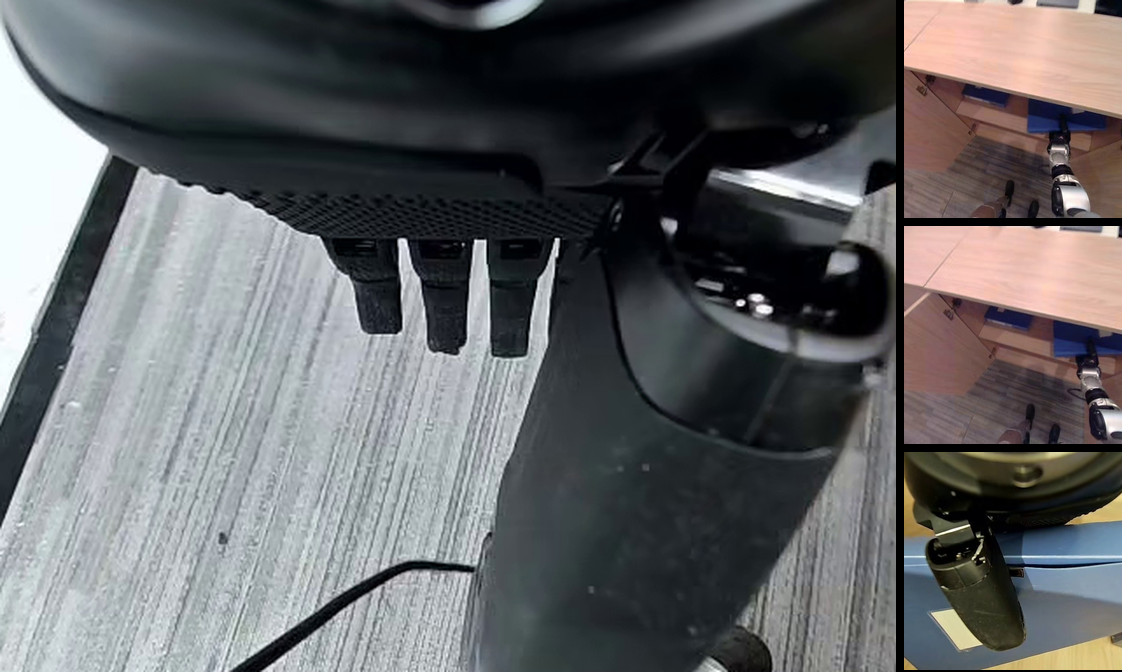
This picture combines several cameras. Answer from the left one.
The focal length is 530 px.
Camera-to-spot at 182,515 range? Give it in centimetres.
55.7 centimeters.
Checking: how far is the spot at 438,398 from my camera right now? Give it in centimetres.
53.4 centimeters.
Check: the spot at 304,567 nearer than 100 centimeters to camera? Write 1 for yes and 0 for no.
1
